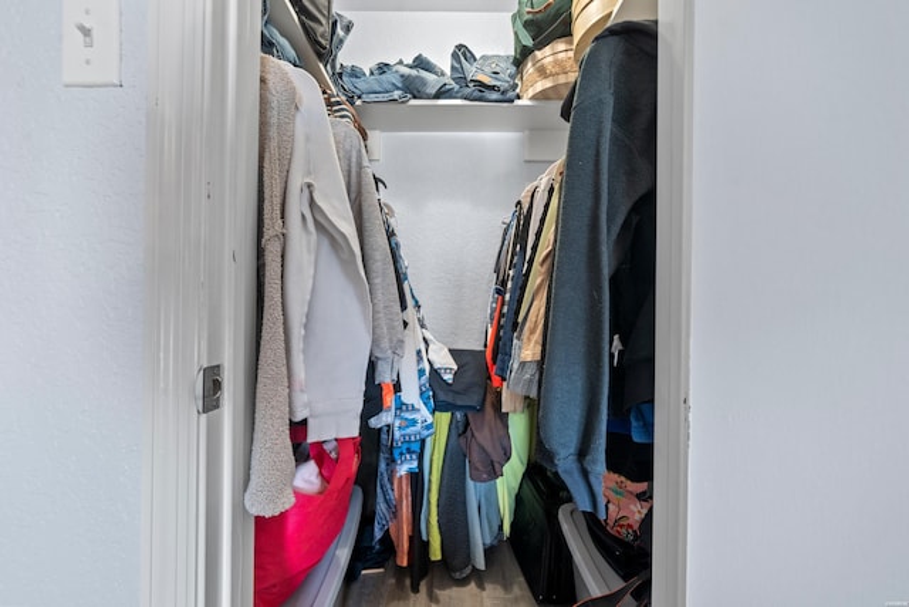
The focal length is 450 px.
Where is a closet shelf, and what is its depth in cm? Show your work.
Position in the image: (462, 117)
Opposite edges: (357, 113), (567, 122)
Span in the image = √((567 − 357)² + (122 − 113)²) = 210 px
Actual span ≈ 66.3 cm
Distance from the camera = focal length × actual span ÷ span in the image = 450 × 66.3 ÷ 210 = 142.1 cm
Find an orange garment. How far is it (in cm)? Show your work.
Position in the image: (402, 520)
Opposite edges: (402, 475), (402, 566)
Span in the image = 566 − 475 = 91 px
Actual span ≈ 24.8 cm
Distance from the camera = focal length × actual span ÷ span in the image = 450 × 24.8 ÷ 91 = 122.6 cm
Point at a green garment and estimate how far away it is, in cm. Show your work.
Position in the image: (435, 482)
Opposite edges: (432, 559), (441, 412)
Span in the image = √((441 − 432)² + (559 − 412)²) = 147 px
Actual span ≈ 40.5 cm
Distance from the camera = focal length × actual span ÷ span in the image = 450 × 40.5 ÷ 147 = 124.0 cm
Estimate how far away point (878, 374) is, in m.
0.45
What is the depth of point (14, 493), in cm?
52.2
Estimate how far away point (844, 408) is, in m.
0.46
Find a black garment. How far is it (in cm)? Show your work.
Position in the image: (595, 248)
Opposite edges: (578, 508), (629, 22)
Span in the image = √((629 − 578)² + (508 − 22)²) = 489 px
Actual span ≈ 70.4 cm
Distance from the camera = focal length × actual span ÷ span in the image = 450 × 70.4 ÷ 489 = 64.8 cm
